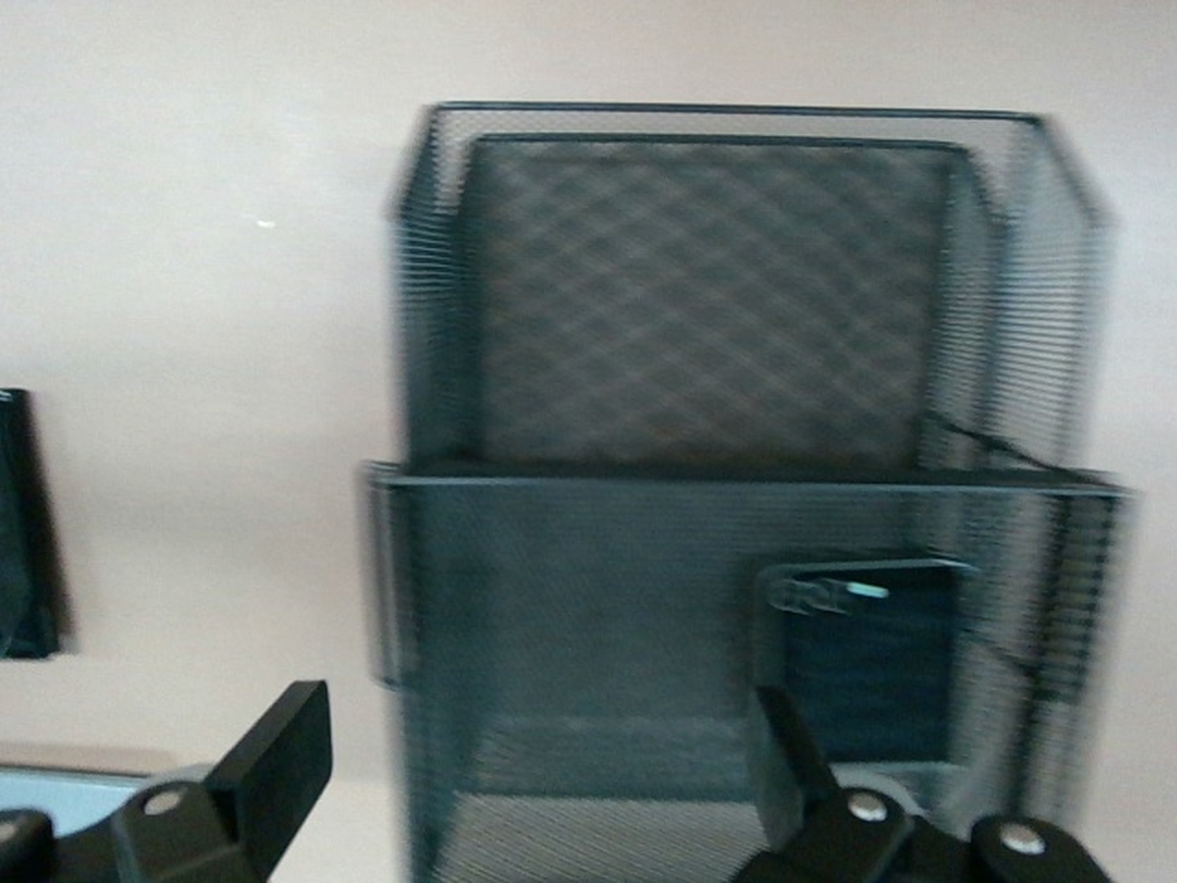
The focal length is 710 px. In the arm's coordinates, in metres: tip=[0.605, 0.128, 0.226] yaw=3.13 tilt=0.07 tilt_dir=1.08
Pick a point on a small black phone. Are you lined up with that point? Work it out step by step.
Small black phone: at (865, 665)
Spot straight below the gripper: (583, 478)
Error right in the picture ≈ 0.107 m
Error up in the picture ≈ -0.038 m
Picture right, in the arm's axes = (cos(yaw), sin(yaw)) = (cos(3.13), sin(3.13)) = (-1.000, 0.012)
Picture up, in the arm's axes = (-sin(yaw), cos(yaw)) = (-0.012, -1.000)
Move = error right × picture right + error up × picture up = 0.107 × (-1.000, 0.012) + (-0.038) × (-0.012, -1.000) = (-0.107, 0.039) m
New position = tip + move = (0.605, 0.128) + (-0.107, 0.039) = (0.498, 0.167) m
Distance to move = √((-0.107)² + 0.039²) = 0.114 m
Lined up (within 0.02 m)? 0.114 ≥ 0.02, so no
